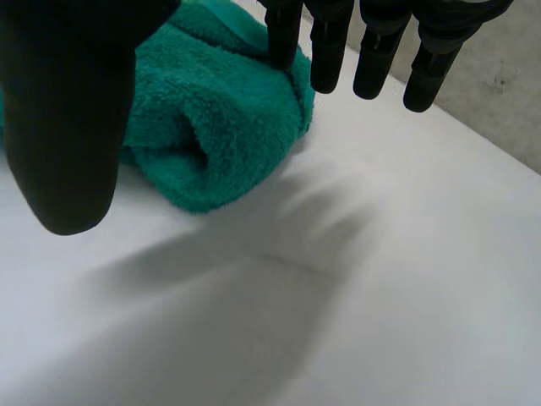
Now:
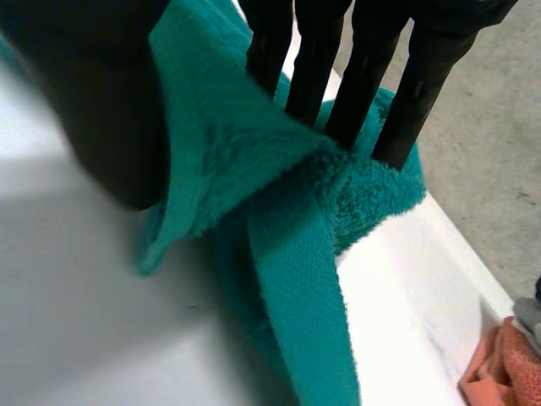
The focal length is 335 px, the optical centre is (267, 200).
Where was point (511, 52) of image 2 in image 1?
out of view
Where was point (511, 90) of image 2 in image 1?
out of view
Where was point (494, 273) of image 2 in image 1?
out of view
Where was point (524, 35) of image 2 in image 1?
out of view
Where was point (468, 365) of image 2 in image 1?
out of view
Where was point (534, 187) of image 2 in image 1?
out of view
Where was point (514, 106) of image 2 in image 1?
out of view
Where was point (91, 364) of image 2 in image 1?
out of view
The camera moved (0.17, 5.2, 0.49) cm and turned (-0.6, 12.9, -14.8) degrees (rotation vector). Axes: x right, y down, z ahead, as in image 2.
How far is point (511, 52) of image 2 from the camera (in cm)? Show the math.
In image 1: out of view, so can't triangulate
Depth by eye ≈ 49.2 cm
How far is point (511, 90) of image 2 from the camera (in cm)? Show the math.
In image 1: out of view, so can't triangulate
Depth by eye ≈ 49.9 cm
